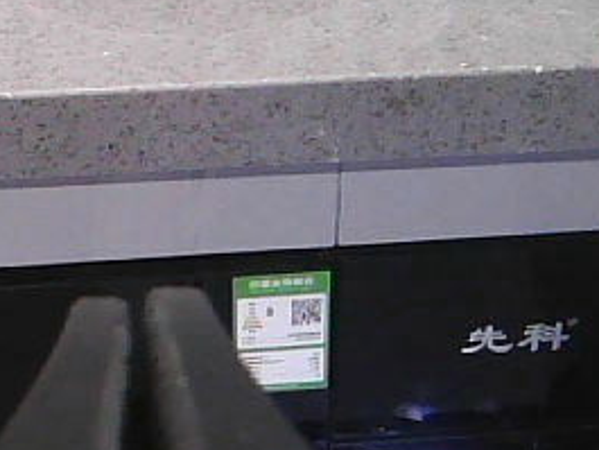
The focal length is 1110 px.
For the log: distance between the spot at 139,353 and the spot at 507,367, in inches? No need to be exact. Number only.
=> 19
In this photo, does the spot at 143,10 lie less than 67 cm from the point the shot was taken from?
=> yes
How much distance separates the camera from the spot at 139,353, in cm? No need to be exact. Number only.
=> 11
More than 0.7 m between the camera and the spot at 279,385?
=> no
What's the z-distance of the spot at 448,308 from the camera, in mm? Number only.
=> 542
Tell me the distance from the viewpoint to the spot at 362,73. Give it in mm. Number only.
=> 463
